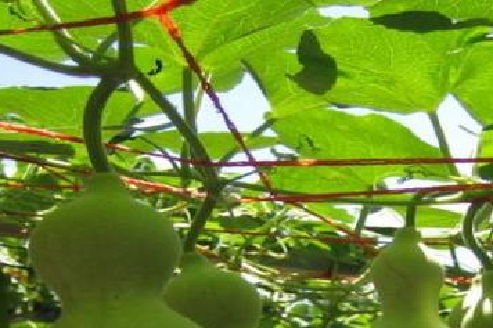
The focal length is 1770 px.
How far does the gourd stem at (97,123) lie from the point of view of this shot?
About 6.0 feet
Would the gourd stem at (97,123) go between two walls 0.03 feet apart? Write 1 for yes and 0 for no.
0
